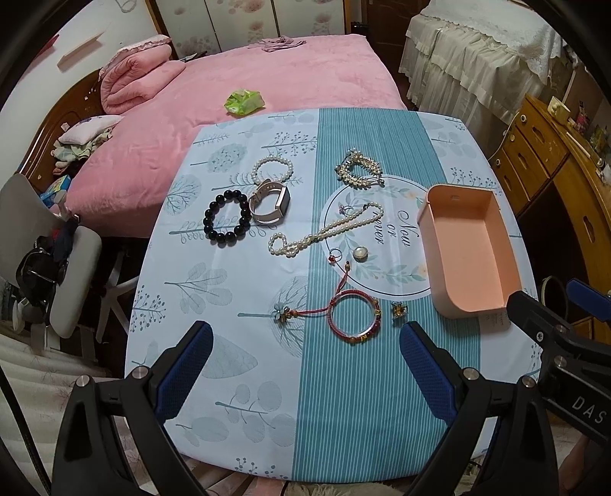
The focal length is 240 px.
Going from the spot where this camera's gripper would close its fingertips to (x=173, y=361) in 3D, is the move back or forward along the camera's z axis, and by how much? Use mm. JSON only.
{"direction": "back", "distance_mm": 56}

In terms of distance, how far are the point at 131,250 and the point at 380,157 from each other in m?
1.399

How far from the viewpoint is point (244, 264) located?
31.4 centimetres

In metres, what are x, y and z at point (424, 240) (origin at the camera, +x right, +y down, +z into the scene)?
(0.163, -0.025, 0.290)

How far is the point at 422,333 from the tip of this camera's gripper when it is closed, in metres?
0.065

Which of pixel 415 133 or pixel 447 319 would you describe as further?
pixel 415 133

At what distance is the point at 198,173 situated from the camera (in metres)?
0.413

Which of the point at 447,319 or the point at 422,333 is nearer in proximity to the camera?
the point at 422,333

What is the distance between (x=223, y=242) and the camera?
331 millimetres

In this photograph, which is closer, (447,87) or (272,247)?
(272,247)

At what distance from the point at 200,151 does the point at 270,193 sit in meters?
0.239

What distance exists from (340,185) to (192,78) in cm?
156.8

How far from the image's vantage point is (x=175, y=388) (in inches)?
2.67

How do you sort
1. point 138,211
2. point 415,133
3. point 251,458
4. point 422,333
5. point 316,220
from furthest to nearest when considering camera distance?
point 138,211 > point 415,133 > point 316,220 > point 251,458 > point 422,333

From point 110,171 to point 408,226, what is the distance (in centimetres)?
117.2

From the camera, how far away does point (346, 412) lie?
222 millimetres

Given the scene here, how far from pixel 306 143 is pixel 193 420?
48.8 centimetres

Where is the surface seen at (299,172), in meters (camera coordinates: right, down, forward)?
(-0.008, -0.144, 0.374)

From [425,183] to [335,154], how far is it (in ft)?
0.538

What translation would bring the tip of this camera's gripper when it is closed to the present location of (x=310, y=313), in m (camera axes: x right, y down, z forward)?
(0.008, 0.030, 0.146)

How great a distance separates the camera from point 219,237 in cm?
32.5

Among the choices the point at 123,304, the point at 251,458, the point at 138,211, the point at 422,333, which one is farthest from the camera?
the point at 123,304

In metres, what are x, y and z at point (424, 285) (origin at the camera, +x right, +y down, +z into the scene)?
(0.154, 0.034, 0.272)

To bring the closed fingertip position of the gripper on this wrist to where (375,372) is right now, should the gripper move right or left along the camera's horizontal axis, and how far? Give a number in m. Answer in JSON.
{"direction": "right", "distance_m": 0.082}

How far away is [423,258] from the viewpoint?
287 mm

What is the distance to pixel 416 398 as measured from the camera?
0.707 feet

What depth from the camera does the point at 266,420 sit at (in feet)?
0.742
